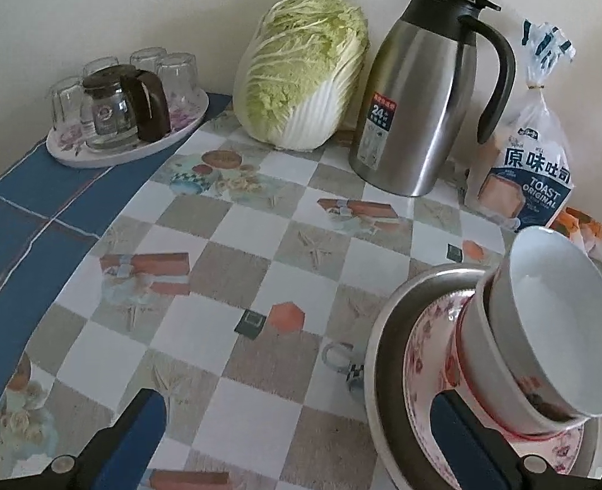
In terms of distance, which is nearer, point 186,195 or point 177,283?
point 177,283

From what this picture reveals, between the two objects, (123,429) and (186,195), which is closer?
(123,429)

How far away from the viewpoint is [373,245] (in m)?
0.360

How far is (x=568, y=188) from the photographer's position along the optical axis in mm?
334

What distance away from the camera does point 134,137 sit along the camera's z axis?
0.425m

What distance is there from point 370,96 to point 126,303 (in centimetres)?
34.7

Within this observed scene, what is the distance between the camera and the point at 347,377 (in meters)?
0.258

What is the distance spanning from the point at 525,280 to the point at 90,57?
2.666 ft

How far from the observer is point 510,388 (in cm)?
13.5

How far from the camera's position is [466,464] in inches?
2.86

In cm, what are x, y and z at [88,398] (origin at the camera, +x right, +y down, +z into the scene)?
(-17.0, 11.4, 21.3)

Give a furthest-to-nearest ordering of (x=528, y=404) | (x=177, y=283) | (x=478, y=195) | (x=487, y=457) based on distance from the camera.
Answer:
(x=478, y=195) → (x=177, y=283) → (x=528, y=404) → (x=487, y=457)

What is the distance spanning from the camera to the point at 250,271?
316mm

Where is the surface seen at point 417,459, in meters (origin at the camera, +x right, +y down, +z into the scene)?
(0.071, 0.125, 0.166)

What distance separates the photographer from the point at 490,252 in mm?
384

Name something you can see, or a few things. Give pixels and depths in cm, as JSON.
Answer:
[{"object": "small pot", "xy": [124, 104], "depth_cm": 39.2}, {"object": "napa cabbage", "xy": [303, 71], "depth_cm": 34.8}, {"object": "steel thermos jug", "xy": [425, 87], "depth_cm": 33.8}, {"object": "metal plate", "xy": [386, 356], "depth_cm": 21.6}, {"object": "toast bag", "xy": [526, 160], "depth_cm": 34.8}]

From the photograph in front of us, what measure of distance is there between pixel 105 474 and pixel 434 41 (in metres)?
0.414

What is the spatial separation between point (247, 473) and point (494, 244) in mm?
387
